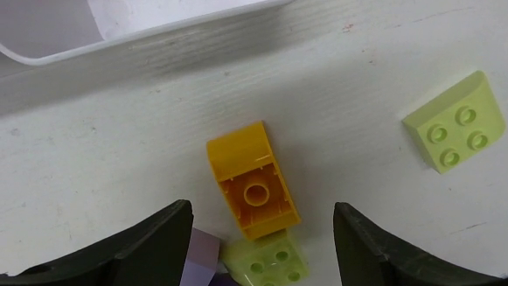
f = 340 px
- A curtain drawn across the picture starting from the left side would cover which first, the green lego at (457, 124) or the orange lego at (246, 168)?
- The orange lego
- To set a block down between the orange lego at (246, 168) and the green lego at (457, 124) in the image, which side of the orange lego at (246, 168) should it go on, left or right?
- Right
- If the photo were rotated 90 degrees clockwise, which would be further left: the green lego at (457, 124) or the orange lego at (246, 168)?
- The orange lego
